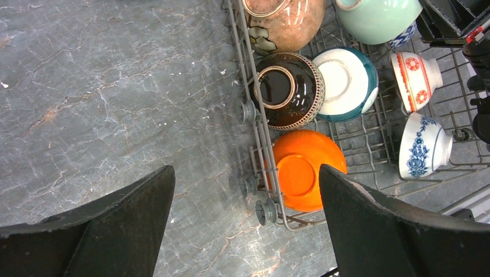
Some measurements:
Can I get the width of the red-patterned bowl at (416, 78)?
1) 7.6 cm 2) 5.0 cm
1
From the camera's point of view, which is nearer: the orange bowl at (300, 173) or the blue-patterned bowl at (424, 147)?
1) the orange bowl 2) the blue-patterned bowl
1
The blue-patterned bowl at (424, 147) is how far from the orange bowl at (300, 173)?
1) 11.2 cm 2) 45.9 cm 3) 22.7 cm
3
